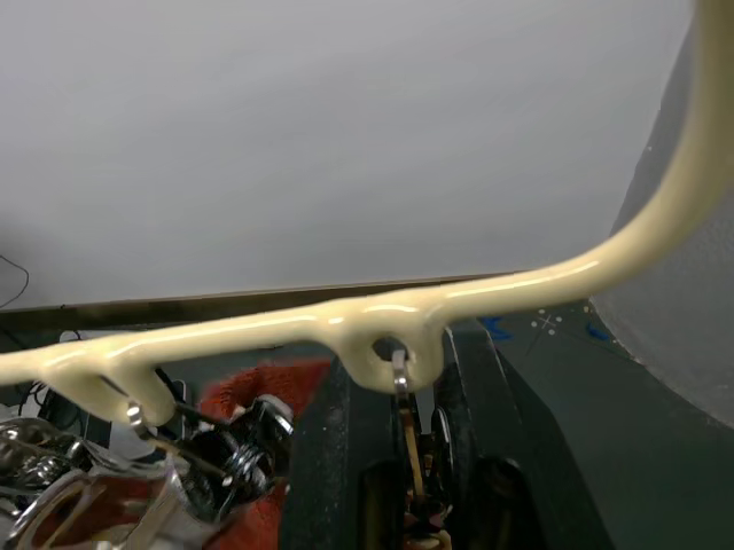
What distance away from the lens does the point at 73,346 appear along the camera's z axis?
0.232ft

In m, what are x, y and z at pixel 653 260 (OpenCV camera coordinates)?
(0.045, -0.002, 0.069)

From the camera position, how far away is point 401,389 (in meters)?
0.069

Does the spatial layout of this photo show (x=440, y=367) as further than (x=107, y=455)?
No

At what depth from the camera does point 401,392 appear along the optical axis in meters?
0.070

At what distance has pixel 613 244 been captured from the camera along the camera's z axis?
7.1 centimetres

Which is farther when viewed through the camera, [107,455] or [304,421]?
[107,455]

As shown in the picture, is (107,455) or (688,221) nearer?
(688,221)

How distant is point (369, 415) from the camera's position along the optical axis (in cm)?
6.5

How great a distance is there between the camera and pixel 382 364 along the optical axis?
0.226 ft

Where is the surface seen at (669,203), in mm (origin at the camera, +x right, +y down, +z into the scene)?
(46, -10, 67)

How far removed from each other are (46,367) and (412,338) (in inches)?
2.27

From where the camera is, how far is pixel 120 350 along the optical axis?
6.7 cm

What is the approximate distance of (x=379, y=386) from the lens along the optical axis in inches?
2.71

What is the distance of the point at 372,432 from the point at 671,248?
0.176 feet

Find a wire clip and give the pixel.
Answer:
[404,425]

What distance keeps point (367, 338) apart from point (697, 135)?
5.7 cm
